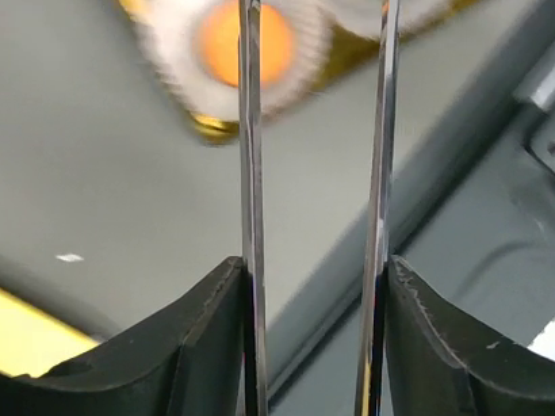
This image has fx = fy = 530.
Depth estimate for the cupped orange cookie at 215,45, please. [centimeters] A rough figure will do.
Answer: Looking through the camera, the cupped orange cookie at 215,45 is about 26 centimeters away.
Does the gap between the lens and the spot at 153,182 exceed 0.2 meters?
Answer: yes
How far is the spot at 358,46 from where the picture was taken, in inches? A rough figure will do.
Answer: The depth of the spot at 358,46 is 10 inches.
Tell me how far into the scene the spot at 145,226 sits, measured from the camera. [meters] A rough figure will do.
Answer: The spot at 145,226 has a depth from the camera of 0.30 meters.
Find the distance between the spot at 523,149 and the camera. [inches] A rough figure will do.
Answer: The depth of the spot at 523,149 is 12 inches.
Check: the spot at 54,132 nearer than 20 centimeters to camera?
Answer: no
